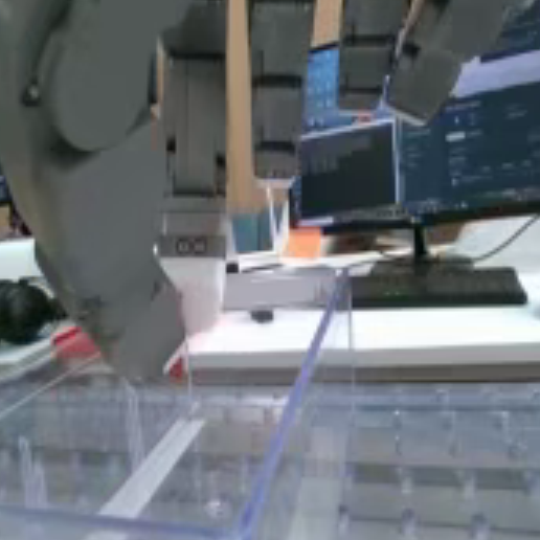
[request] Which is further off, the spot at <538, 459> or the spot at <356, 211>?
[reply] the spot at <356, 211>
[request] need distance the spot at <437, 331> to the spot at <538, 453>
In inches, please. Round it.
[reply] about 16 inches
[request] How far do you reckon the spot at <23, 324> is from the spot at <356, 211>? In inches, please. Round it.
[reply] about 26 inches
[request] Give an estimate of the distance between the spot at <419, 174> and the spot at <337, 193>. In inches, please. Round it.
[reply] about 7 inches
